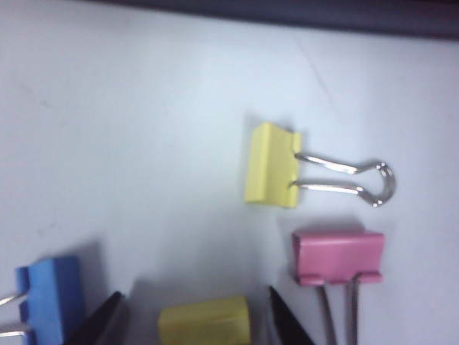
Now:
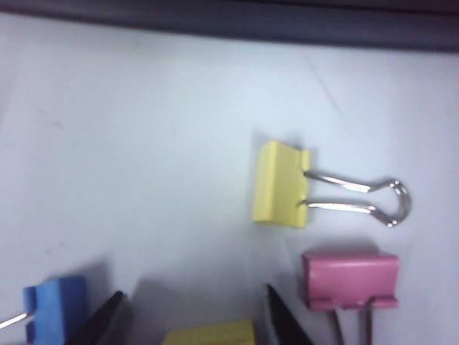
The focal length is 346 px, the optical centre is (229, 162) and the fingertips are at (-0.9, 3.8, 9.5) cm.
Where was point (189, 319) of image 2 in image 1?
[184, 297]
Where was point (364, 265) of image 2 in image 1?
[351, 242]
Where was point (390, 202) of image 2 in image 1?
[376, 183]
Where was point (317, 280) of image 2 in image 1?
[307, 258]
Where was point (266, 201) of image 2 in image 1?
[259, 183]
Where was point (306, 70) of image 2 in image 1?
[297, 53]
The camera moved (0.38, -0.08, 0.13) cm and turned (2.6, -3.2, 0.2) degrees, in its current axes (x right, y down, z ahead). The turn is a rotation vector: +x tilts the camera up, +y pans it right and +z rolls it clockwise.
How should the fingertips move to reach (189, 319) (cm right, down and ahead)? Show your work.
In image 1: (184, 297)
Lens distortion: small
Corrected for the turn = (184, 297) rotated by (-2.6, 3.2, -0.2) degrees = (203, 315)
Disparity in x = 203 − 189 = 14 px
Pixels from centre = 203 − 229 = -26 px
Depth = (focal length × move right − pixels from centre × move ahead) ÷ disparity = (346 × 0.38 − (-26) × 0.13) ÷ 14 = (131.48 − (-3.38)) ÷ 14 = 134.86 ÷ 14 = 9.6 cm
Right of the camera = (x − centre x) × depth ÷ focal length = (189 − 229) × 9.6 ÷ 346 = -1.1 cm
Down from the camera = (y − centre y) × depth ÷ focal length = (319 − 162) × 9.6 ÷ 346 = 4.4 cm
Offset = (right, down, depth) − fingertips = (-1.1, 4.4, 9.6) − (-0.9, 3.8, 9.5) = (-0.2, 0.6, 0.1) cm
Between the fingers? yes
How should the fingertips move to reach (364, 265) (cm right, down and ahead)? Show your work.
In image 1: (351, 242)
Lens distortion: small
Corrected for the turn = (351, 242) rotated by (-2.6, 3.2, -0.2) degrees = (375, 260)
Disparity in x = 375 − 364 = 11 px
Pixels from centre = 375 − 229 = 146 px
Depth = (focal length × move right − pixels from centre × move ahead) ÷ disparity = (346 × 0.38 − 146 × 0.13) ÷ 11 = (131.48 − 18.98) ÷ 11 = 112.5 ÷ 11 = 10.2 cm
Right of the camera = (x − centre x) × depth ÷ focal length = (364 − 229) × 10.2 ÷ 346 = 4.0 cm
Down from the camera = (y − centre y) × depth ÷ focal length = (265 − 162) × 10.2 ÷ 346 = 3.0 cm
Offset = (right, down, depth) − fingertips = (4.0, 3.0, 10.2) − (-0.9, 3.8, 9.5) = (4.9, -0.8, 0.7) cm
Between the fingers? maybe
